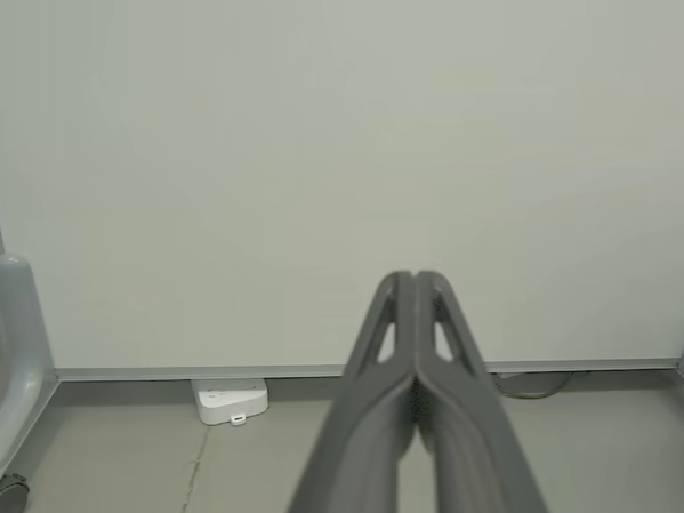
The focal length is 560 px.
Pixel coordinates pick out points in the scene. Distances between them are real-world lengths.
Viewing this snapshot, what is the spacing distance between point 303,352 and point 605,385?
20.18 inches

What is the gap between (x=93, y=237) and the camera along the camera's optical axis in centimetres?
70.3

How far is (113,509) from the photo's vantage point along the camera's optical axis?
2.258 ft

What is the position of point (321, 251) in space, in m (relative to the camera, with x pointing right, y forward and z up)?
(-0.024, 0.717, 0.006)

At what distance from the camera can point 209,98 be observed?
629 millimetres

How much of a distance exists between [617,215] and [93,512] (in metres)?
0.738

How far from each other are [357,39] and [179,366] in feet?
1.585

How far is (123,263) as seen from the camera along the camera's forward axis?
28.31 inches

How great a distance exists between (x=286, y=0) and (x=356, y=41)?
0.268ft

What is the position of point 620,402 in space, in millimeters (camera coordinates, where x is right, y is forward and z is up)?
(451, 855, -239)

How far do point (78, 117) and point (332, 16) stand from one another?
29.2 centimetres

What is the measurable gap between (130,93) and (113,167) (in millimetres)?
88

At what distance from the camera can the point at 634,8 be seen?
23.05 inches

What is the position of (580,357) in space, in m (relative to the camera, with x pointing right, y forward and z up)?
(0.363, 0.813, -0.154)

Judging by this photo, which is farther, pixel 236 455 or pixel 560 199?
pixel 236 455

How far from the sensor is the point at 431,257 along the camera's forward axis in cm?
72.2

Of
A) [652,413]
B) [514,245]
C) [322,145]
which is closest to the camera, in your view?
[322,145]

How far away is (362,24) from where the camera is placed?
0.595 meters

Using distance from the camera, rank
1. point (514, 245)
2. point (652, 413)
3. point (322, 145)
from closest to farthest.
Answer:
point (322, 145), point (514, 245), point (652, 413)

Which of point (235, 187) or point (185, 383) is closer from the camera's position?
point (235, 187)

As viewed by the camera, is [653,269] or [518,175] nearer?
[518,175]

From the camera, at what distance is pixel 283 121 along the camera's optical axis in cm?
64.1

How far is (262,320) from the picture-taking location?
762mm
